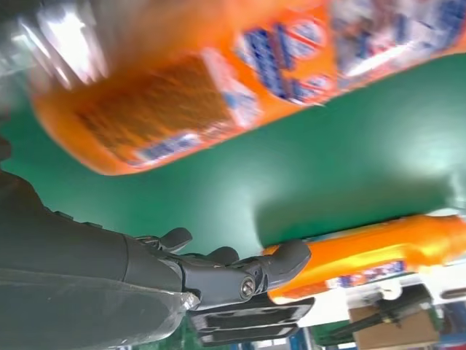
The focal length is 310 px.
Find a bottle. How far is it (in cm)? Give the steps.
Pixel: (366, 254)
Opposite edges: (375, 225), (388, 277)
Size in pixels = sqrt((388 - 375)^2 + (277 - 225)^2) = 54 px
True size: about 6.8 cm
Distance from the camera = focal length * true size / size in pixels = 310 * 6.8 / 54 = 39.0 cm
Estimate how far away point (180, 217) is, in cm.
37.4
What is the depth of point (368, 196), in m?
0.36
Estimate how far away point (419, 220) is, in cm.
40.0
